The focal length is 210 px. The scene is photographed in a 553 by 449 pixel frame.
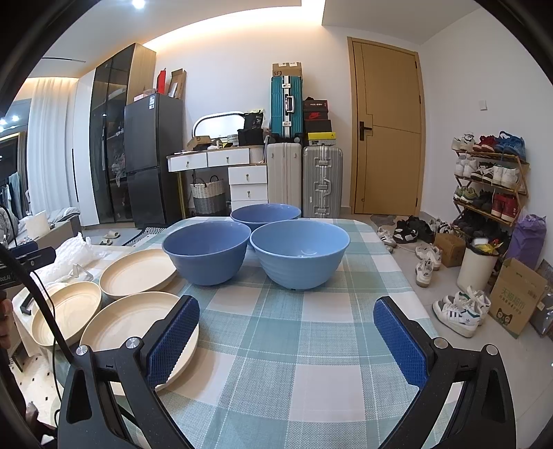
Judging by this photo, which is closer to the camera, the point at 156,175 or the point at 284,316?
the point at 284,316

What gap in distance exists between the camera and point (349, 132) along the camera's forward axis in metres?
2.269

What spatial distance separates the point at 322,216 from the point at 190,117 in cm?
208.1

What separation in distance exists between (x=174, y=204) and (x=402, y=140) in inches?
120.68

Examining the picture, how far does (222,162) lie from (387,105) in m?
2.100

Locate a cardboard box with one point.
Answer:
[518,300]

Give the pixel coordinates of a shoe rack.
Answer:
[491,180]

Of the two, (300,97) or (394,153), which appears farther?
(394,153)

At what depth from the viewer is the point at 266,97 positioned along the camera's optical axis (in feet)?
6.826

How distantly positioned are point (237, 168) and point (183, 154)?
0.635 meters

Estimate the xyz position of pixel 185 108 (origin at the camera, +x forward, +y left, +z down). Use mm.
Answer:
(2145, 1304, -1688)

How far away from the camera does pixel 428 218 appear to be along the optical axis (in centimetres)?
234.8

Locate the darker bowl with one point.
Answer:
[207, 251]

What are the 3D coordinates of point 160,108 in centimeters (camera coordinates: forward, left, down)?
(176.5, 143.8, -149.2)

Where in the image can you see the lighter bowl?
(298, 254)

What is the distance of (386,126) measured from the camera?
7.209 feet

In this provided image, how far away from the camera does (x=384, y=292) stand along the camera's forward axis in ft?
1.253

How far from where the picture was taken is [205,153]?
195.3 cm

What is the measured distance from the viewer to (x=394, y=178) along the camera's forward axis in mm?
2545

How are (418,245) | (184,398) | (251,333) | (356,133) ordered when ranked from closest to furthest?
(184,398) < (251,333) < (418,245) < (356,133)

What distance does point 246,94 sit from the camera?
81.22 inches
